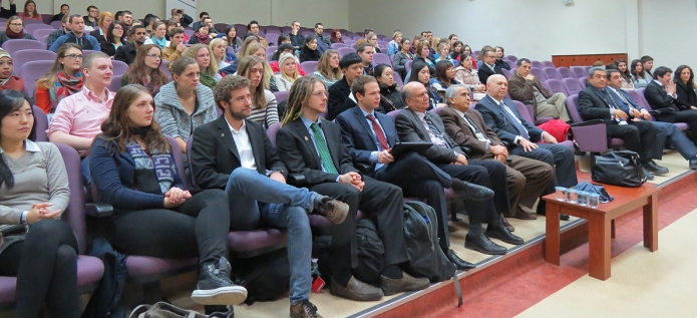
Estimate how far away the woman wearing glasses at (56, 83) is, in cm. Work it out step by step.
Edge pixels: (80, 47), (39, 107)
Physical size ≈ 39.6 cm
Apparent size = sqrt((80 - 39)^2 + (107 - 47)^2) = 73 px
Focal length ≈ 480 px
Distance = focal length * physical size / apparent size = 480 * 39.6 / 73 = 260.4 cm
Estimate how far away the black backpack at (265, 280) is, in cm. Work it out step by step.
Edge pixels: (232, 276), (288, 264)
Physical size ≈ 22.3 cm
Apparent size = sqrt((288 - 232)^2 + (276 - 264)^2) = 57 px
Distance = focal length * physical size / apparent size = 480 * 22.3 / 57 = 187.8 cm
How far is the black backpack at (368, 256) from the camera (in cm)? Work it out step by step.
Edge pixels: (371, 219), (365, 282)
Physical size ≈ 25.6 cm
Apparent size = sqrt((371 - 365)^2 + (282 - 219)^2) = 63 px
Distance = focal length * physical size / apparent size = 480 * 25.6 / 63 = 195.0 cm
